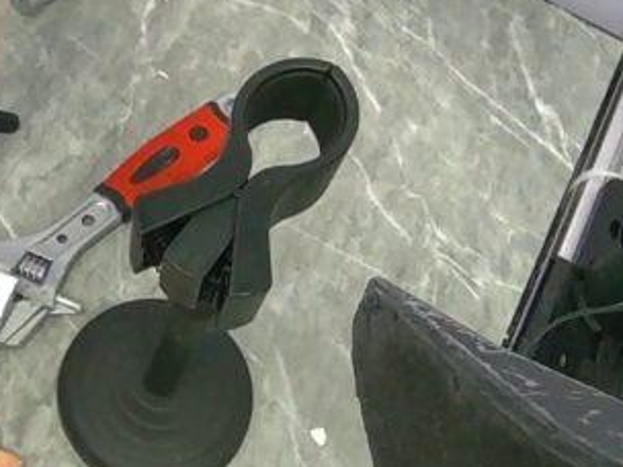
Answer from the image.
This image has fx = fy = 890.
Depth of the spot at pixel (333, 293) from the viewer?

567 mm.

depth of the spot at pixel (617, 308)

574 mm.

Depth to the spot at pixel (351, 302), please.

568 mm.

